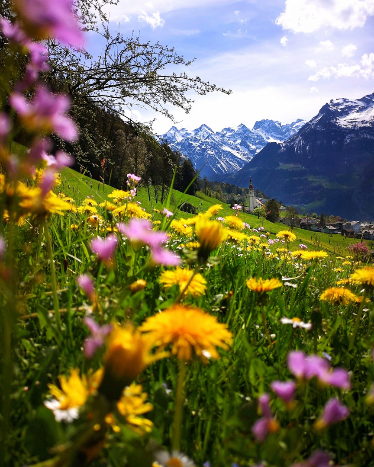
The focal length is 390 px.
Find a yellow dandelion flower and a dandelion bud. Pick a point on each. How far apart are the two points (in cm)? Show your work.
Yellow dandelion flower: pixel (188, 331), depth ≈ 16.7 cm
Dandelion bud: pixel (124, 359), depth ≈ 14.7 cm
Gap in the image plane ≈ 2.4 cm
Depth gap = 16.7 − 14.7 = 2.0 cm
Distance = √(gap in the image plane² + depth gap²) = √(2.4² + 2.0²) = 3.1 cm
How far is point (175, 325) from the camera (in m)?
0.17
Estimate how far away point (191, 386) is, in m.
0.20
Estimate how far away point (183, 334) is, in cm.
16.7
